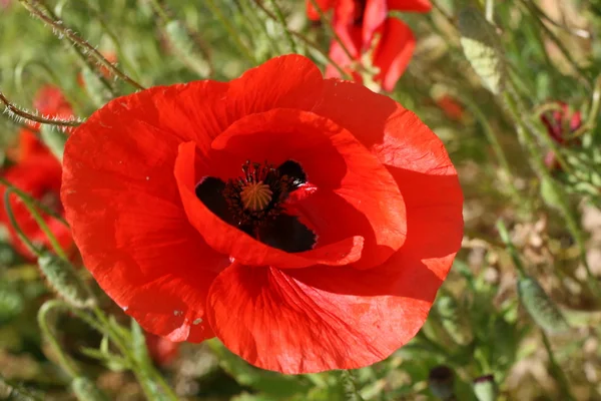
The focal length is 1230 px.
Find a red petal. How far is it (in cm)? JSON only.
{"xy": [149, 193], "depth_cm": 23.8}
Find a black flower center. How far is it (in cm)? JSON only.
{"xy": [260, 204], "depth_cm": 25.8}
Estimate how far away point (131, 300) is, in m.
0.228
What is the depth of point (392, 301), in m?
0.238
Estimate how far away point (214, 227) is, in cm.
22.7
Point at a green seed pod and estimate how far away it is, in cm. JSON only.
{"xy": [483, 48], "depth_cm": 26.4}
